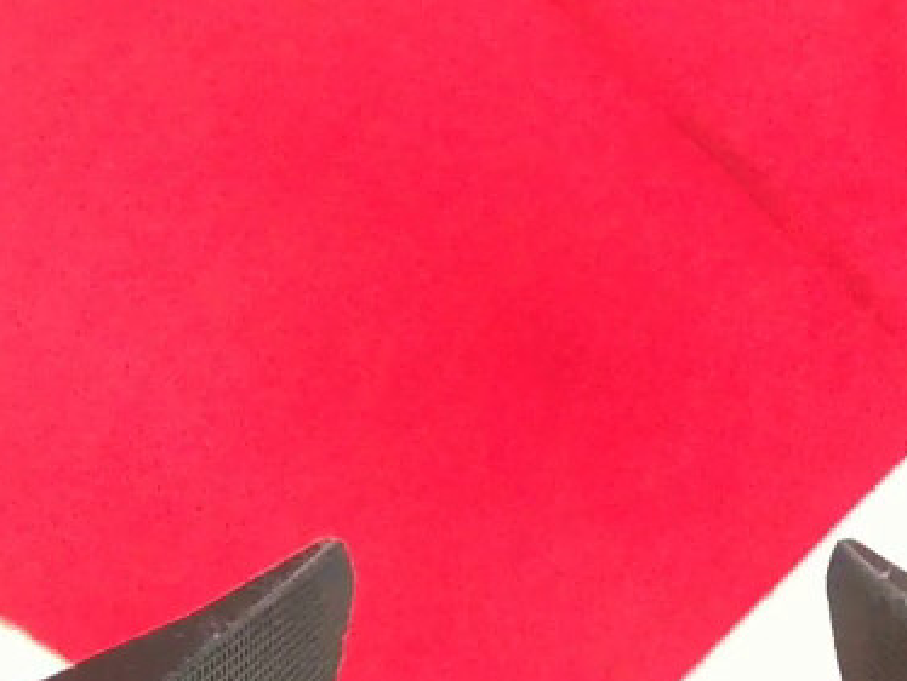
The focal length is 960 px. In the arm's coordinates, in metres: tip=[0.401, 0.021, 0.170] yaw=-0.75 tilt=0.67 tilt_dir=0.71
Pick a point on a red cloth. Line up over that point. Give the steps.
Red cloth: pixel (527, 221)
Going straight down, the gripper lands at: (552, 397)
Gap right in the image ≈ -0.007 m
Gap up in the image ≈ 0.054 m
Image right, in the arm's axes = (cos(yaw), sin(yaw)) = (cos(-0.75), sin(-0.75)) = (0.732, -0.682)
Image up, in the arm's axes = (-sin(yaw), cos(yaw)) = (0.682, 0.732)
Move = gap right × image right + gap up × image up = -0.007 × (0.732, -0.682) + 0.054 × (0.682, 0.732) = (0.032, 0.044) m
Goal = tip + move = (0.401, 0.021) + (0.032, 0.044) = (0.433, 0.065) m
Length of the move = √(0.032² + 0.044²) = 0.054 m
Lined up to begin with (within 0.02 m)? 0.054 ≥ 0.02, so no
